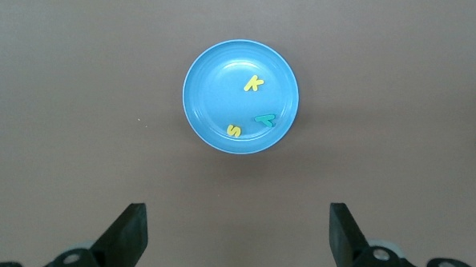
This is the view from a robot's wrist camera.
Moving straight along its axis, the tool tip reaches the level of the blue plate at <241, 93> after 38.4 centimeters.
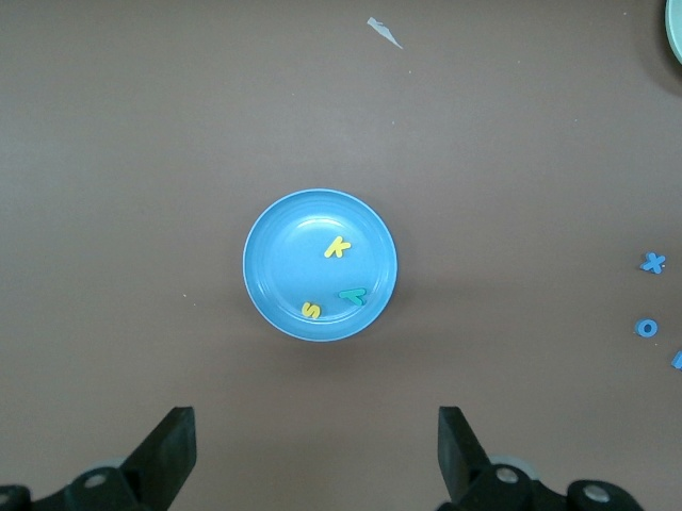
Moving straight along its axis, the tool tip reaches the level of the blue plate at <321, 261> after 38.4 centimeters.
